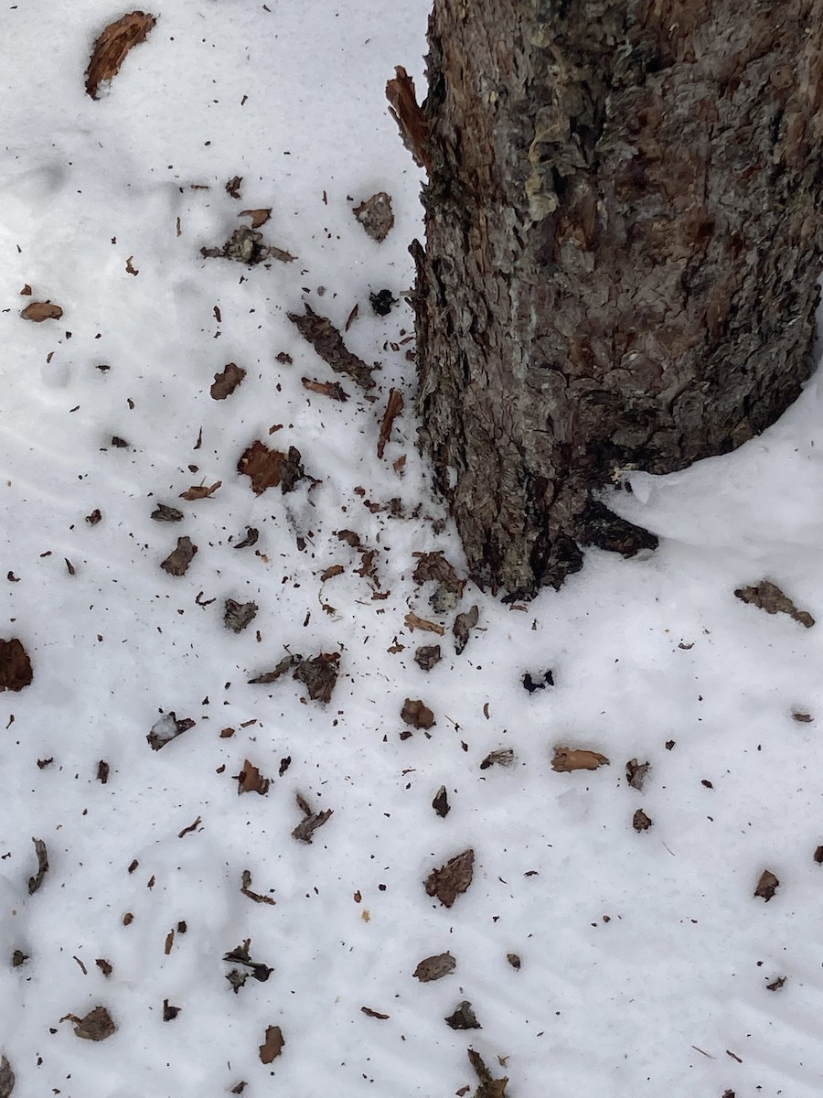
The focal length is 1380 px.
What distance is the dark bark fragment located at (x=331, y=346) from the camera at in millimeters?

The depth is 1110 millimetres.

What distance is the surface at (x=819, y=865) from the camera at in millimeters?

The depth is 1003 millimetres.

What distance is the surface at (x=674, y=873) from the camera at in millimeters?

The depth is 1011 millimetres.

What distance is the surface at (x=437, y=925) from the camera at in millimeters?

The depth is 1017 millimetres.

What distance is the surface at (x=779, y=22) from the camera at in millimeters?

The depth is 779 millimetres.

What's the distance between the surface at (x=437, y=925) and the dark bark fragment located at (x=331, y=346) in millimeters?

Roughly 457 millimetres.

